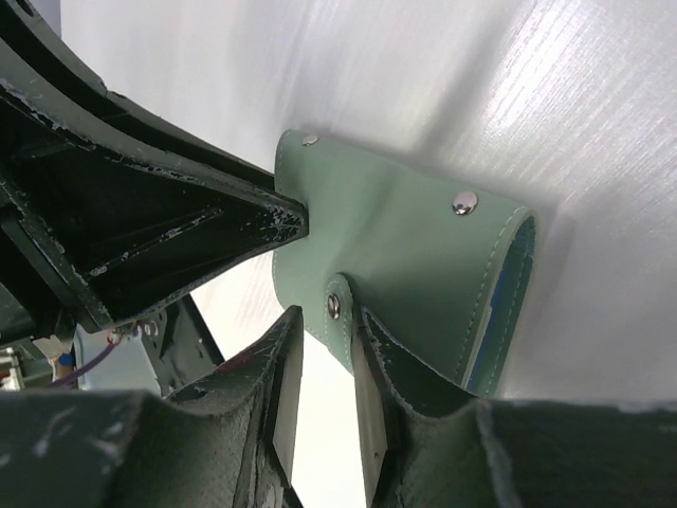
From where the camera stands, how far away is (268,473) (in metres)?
0.071

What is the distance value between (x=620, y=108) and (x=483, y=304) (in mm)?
57

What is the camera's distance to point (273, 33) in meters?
0.177

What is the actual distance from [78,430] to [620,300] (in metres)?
0.111

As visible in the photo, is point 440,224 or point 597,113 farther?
point 440,224

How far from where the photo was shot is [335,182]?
6.04 inches

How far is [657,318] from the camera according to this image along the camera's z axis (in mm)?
94

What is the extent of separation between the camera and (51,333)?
0.125 meters

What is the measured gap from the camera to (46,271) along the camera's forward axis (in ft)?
0.406

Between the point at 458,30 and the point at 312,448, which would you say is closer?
the point at 458,30

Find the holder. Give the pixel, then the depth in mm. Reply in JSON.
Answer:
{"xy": [423, 265], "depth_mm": 130}

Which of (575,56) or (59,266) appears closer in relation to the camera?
(575,56)

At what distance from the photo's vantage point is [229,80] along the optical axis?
0.692ft

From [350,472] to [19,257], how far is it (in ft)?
0.526

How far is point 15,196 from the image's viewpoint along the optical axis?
110mm

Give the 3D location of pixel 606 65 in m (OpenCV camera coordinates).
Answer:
(0.060, -0.043, 0.092)

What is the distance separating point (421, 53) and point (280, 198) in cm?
7.1

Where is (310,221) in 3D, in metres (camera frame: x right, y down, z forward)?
(-0.011, -0.014, 0.166)
